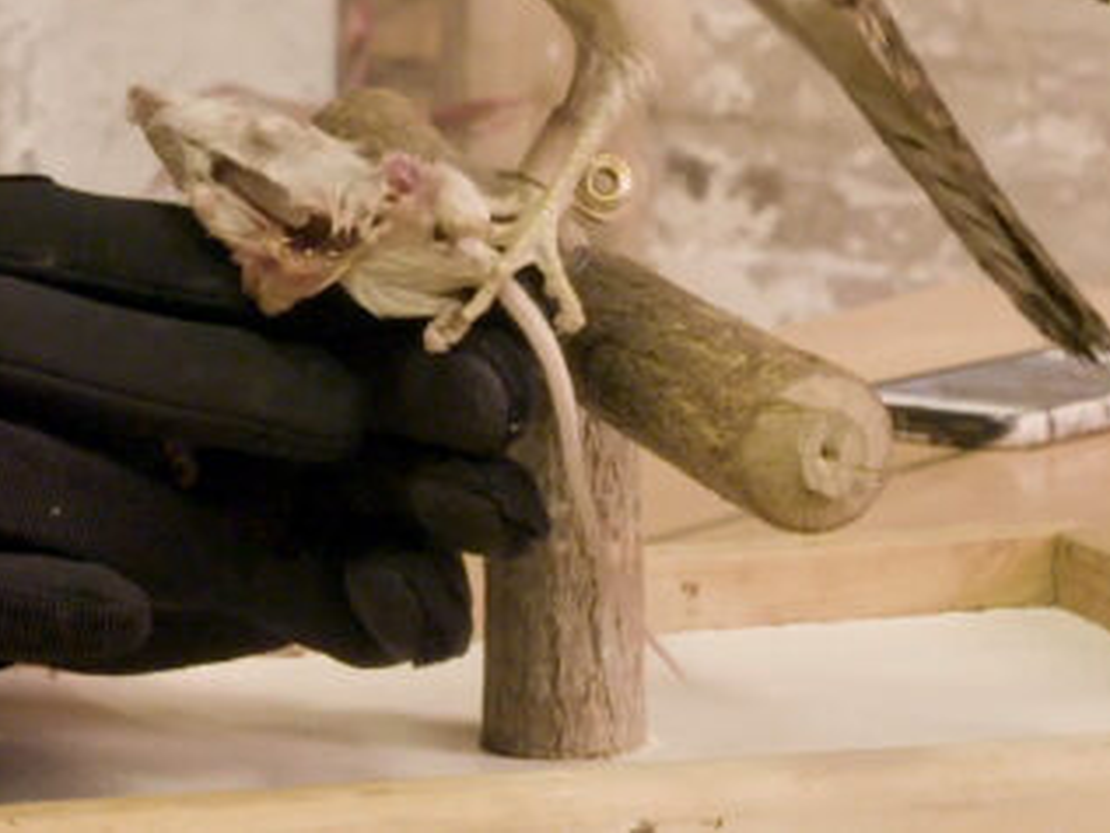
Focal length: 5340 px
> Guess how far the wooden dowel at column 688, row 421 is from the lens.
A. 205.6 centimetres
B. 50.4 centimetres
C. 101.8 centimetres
C
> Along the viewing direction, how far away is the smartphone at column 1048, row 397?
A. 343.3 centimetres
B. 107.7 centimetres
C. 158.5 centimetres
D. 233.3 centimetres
C
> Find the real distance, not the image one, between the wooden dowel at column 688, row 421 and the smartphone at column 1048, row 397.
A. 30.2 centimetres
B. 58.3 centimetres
B
